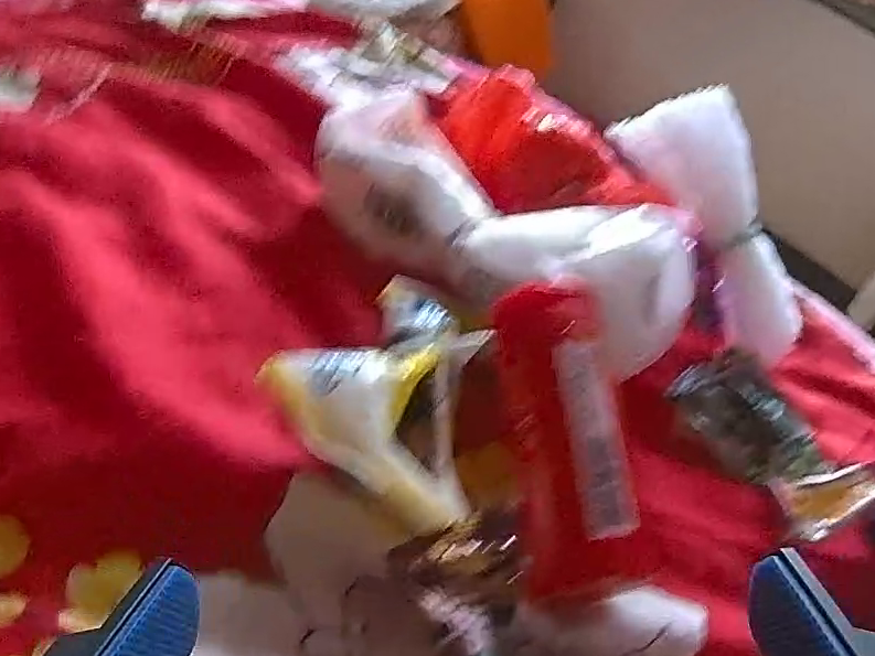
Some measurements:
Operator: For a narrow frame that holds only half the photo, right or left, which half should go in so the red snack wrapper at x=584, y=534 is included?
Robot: right
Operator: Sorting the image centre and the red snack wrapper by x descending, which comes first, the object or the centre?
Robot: the object
